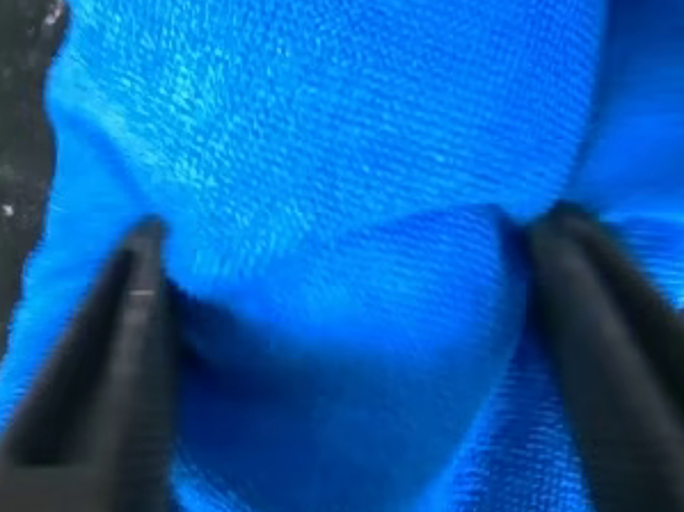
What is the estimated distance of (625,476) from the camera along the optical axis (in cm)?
8.3

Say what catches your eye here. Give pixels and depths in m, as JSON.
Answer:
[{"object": "bright blue cloth", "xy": [353, 76], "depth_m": 0.085}]

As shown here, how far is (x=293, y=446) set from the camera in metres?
0.097

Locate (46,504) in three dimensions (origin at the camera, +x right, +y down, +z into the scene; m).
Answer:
(-0.028, 0.023, 0.067)

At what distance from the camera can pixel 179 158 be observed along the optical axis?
8.8 cm

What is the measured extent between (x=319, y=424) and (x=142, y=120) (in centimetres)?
4.5

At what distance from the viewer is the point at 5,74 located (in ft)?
0.342

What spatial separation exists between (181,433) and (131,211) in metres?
0.031

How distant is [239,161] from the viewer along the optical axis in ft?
0.287

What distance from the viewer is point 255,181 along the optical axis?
0.290 feet

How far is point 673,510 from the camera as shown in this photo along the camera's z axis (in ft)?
0.236

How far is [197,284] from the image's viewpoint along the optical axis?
0.096m

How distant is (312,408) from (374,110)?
39 mm

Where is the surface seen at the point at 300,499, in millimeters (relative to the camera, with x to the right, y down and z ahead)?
(-5, 32, 96)

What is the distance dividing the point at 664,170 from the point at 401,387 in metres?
0.047
